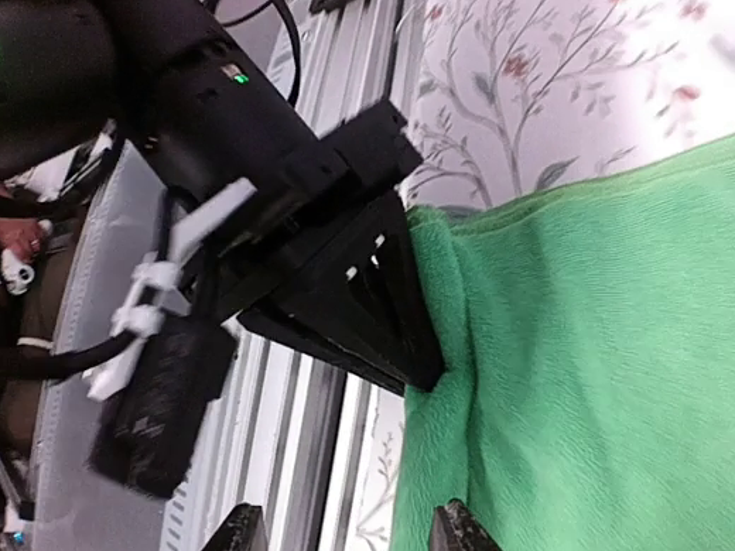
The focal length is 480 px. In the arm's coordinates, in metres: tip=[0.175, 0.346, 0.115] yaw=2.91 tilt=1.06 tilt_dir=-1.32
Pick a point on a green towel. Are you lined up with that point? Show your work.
Green towel: at (608, 414)
Going straight down, the gripper lands at: (519, 495)
Gap right in the image ≈ 0.039 m
Gap up in the image ≈ 0.026 m
Image right, in the arm's axes = (cos(yaw), sin(yaw)) = (cos(2.91), sin(2.91)) = (-0.973, 0.230)
Image up, in the arm's axes = (-sin(yaw), cos(yaw)) = (-0.230, -0.973)
Move = gap right × image right + gap up × image up = 0.039 × (-0.973, 0.230) + 0.026 × (-0.230, -0.973) = (-0.044, -0.016) m
New position = tip + move = (0.175, 0.346) + (-0.044, -0.016) = (0.131, 0.330) m
Distance to move = √((-0.044)² + (-0.016)²) = 0.047 m
Lined up (within 0.02 m)? 0.047 ≥ 0.02, so no
